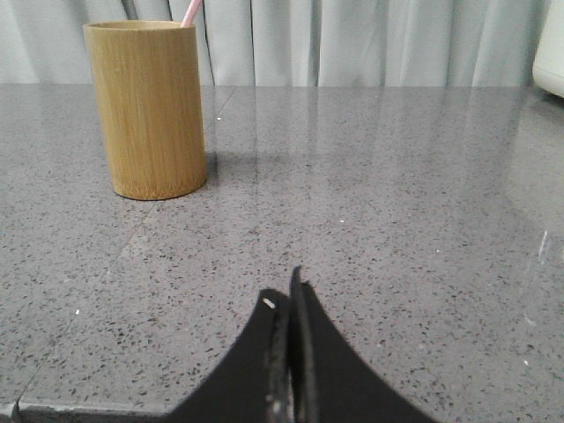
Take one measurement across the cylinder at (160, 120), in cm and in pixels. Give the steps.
Physical size ≈ 15.1 cm
Opposite edges: (143, 20), (174, 197)
Size in pixels = √((174 - 143)² + (197 - 20)²) = 180 px
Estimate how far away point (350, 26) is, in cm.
70.4
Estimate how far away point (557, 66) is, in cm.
57.9
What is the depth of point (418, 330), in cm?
22.1
